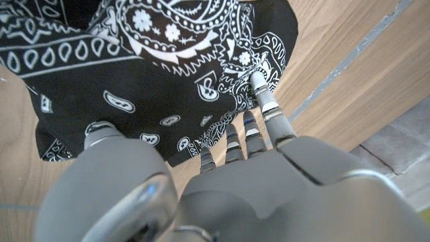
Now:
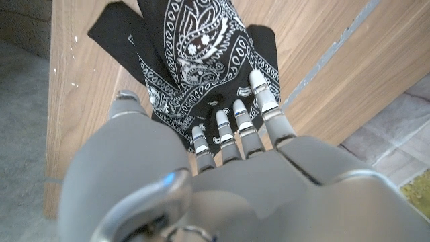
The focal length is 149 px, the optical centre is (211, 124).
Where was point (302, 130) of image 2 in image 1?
[321, 131]
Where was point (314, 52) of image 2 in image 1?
[356, 31]
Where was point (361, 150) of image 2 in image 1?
[386, 153]
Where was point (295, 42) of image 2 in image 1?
[334, 15]
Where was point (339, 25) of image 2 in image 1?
out of view
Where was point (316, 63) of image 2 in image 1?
[356, 46]
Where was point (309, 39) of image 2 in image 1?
[354, 11]
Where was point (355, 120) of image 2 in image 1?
[382, 118]
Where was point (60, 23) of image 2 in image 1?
out of view
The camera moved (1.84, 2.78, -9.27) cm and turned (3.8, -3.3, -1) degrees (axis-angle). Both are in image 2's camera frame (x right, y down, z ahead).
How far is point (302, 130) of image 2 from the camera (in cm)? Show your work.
In image 1: (321, 131)
Lens distortion: small
Without the rotation = (321, 131) rotated by (-3.8, 3.3, 1) degrees = (335, 144)
Shift in x = 335 - 302 = 33 px
Pixels from centre = 335 - 211 = 124 px
Depth = (focal length · move right - pixels from centre · move ahead) / shift = (149 · 1.84 - 124 · (-9.27)) / 33 = (274.16 - (-1149.48)) / 33 = 1423.64 / 33 = 43.1 cm
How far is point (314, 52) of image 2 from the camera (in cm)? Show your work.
In image 1: (356, 31)
Lens distortion: small, but non-square pixels can throw off triangulation
Depth by eye ≈ 31.4 cm
